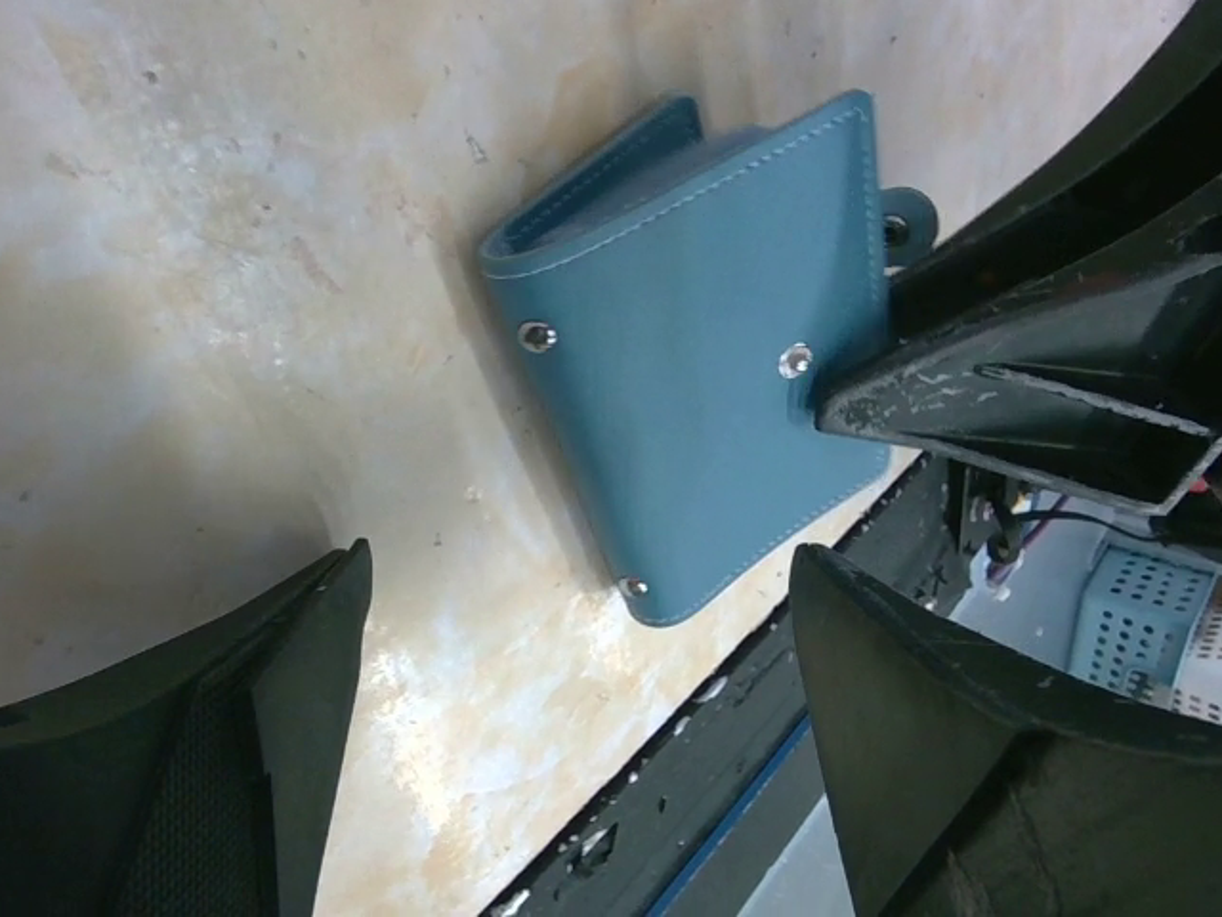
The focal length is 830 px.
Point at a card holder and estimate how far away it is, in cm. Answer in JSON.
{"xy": [684, 272], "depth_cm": 15.9}
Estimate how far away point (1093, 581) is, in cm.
72.6
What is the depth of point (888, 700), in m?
0.10
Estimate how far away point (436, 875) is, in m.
0.20
